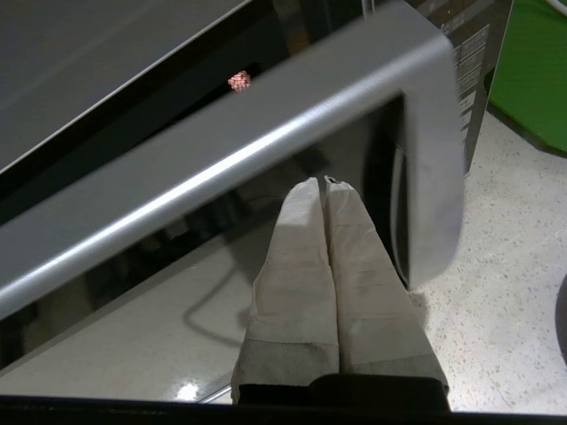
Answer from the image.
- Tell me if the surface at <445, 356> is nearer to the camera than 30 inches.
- yes
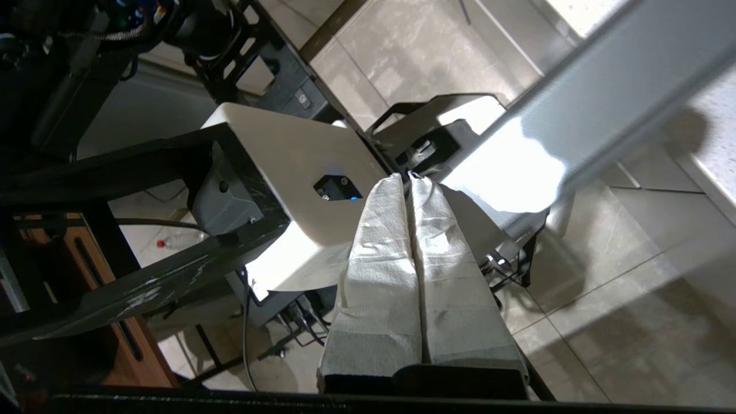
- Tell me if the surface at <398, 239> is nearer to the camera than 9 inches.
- yes
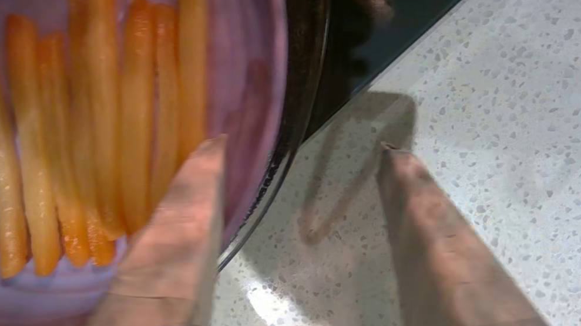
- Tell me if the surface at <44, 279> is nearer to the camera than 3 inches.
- no
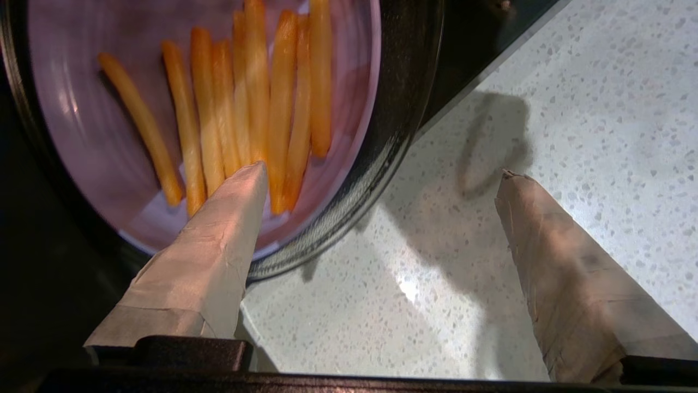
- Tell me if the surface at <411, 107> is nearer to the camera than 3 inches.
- no
